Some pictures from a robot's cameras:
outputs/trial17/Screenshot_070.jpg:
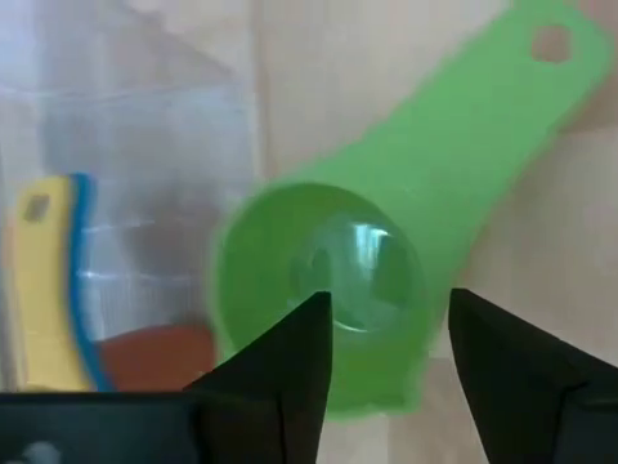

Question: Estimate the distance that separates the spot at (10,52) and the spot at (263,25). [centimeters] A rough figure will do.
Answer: 15 cm

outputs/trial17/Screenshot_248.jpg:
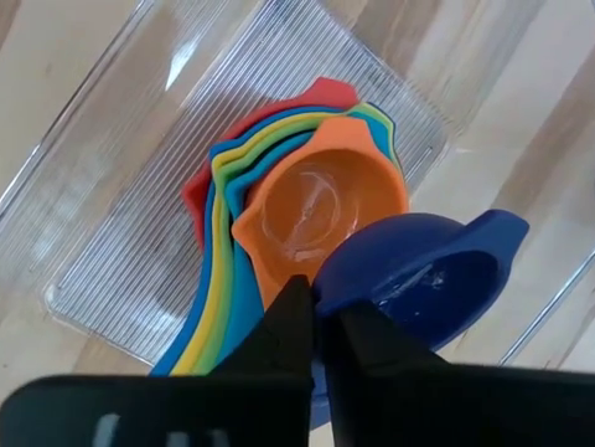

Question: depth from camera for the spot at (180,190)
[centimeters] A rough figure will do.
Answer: 20 cm

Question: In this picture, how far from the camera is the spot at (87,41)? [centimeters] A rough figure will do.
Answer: 17 cm

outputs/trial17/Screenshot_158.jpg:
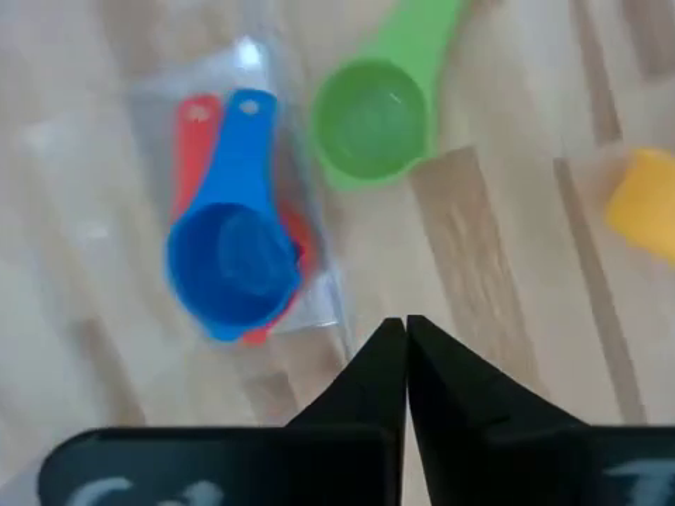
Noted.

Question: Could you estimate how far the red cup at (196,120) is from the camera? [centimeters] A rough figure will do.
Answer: 28 cm

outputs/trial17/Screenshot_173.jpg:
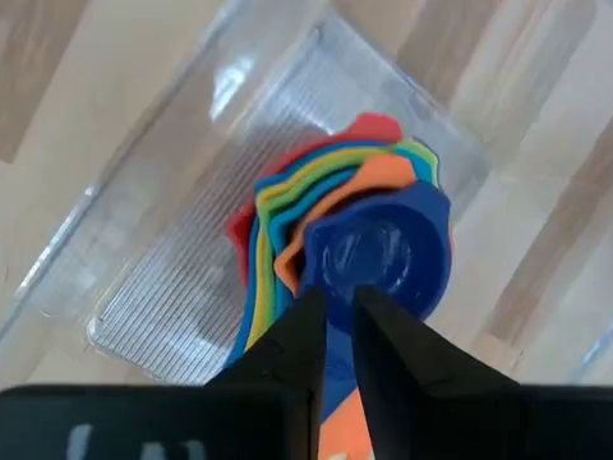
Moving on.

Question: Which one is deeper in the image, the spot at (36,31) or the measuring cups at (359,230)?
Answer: the spot at (36,31)

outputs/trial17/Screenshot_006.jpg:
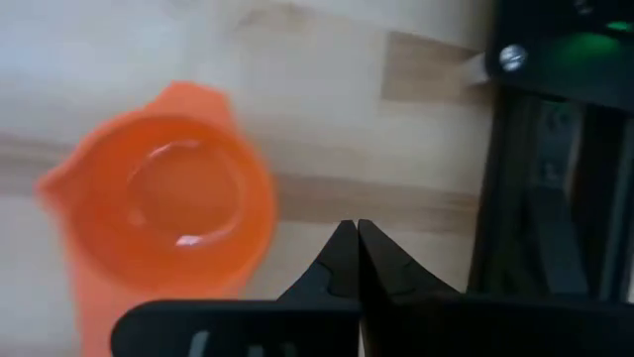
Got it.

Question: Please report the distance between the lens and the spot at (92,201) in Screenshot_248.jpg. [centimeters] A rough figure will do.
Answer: 19 cm

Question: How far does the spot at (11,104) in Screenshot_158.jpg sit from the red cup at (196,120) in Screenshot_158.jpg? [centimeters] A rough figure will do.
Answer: 18 cm

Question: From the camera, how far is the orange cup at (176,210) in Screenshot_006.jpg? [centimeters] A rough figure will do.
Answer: 13 cm

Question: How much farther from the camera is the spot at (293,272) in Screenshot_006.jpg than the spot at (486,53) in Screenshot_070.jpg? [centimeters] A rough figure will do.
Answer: 4 cm

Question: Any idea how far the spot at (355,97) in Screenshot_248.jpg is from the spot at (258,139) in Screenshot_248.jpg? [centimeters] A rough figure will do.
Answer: 4 cm

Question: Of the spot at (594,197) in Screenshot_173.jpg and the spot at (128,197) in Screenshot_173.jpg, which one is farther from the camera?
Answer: the spot at (594,197) in Screenshot_173.jpg

